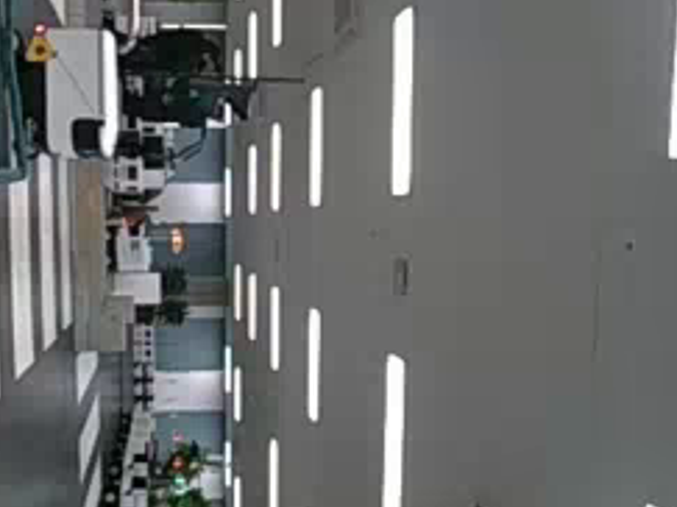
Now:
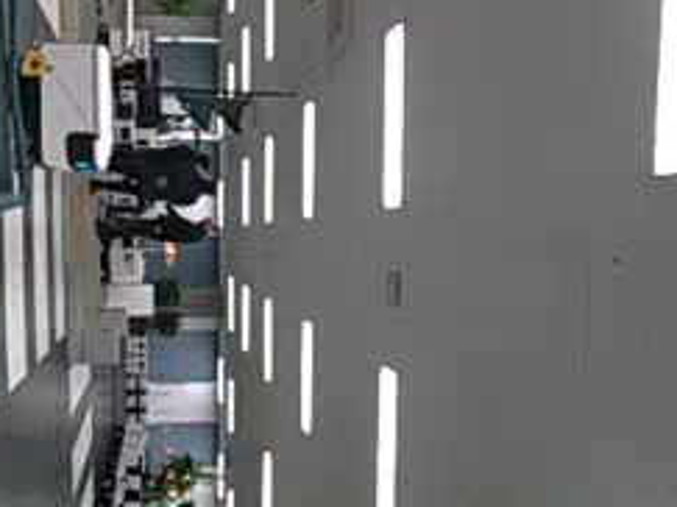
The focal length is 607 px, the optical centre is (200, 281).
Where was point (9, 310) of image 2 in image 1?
[16, 298]
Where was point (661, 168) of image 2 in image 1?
[675, 151]
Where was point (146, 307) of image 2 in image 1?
[152, 296]
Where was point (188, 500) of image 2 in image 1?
[195, 486]
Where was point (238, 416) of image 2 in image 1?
[244, 404]
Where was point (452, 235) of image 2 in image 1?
[461, 222]
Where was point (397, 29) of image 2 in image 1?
[405, 13]
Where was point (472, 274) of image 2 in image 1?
[480, 261]
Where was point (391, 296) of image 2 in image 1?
[399, 285]
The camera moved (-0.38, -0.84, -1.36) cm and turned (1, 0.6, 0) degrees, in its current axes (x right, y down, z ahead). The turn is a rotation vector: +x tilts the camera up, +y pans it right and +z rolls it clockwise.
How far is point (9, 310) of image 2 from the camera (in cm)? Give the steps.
Match in image 1: (16, 298)
Lens distortion: small
Without the rotation = (16, 298) rotated by (-1, -0.6, 0) degrees = (9, 309)
Disparity in y = 309 - 310 = -1 px, too small to triangulate
Estimated depth ≈ 406.5 cm
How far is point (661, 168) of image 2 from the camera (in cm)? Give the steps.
Match in image 1: (675, 151)
Lens distortion: small
Without the rotation = (675, 151) rotated by (-1, -0.6, 0) degrees = (663, 163)
Disparity in y = 163 - 168 = -5 px, too small to triangulate
Estimated depth ≈ 198.7 cm
